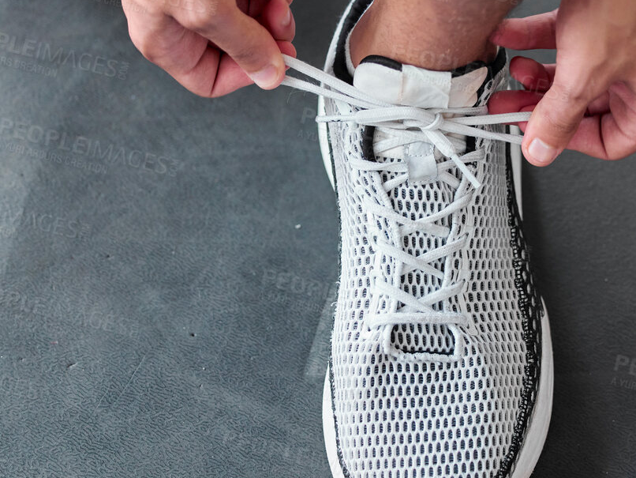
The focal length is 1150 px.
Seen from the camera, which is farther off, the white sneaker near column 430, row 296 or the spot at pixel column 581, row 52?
The white sneaker near column 430, row 296.
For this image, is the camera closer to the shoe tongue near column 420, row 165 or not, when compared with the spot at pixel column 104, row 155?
Yes.
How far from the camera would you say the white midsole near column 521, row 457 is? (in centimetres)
57.0cm.
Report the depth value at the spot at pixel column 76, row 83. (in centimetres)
66.1cm.
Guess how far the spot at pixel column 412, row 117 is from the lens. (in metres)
0.528m.
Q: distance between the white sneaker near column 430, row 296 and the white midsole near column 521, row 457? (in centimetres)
9.3cm.
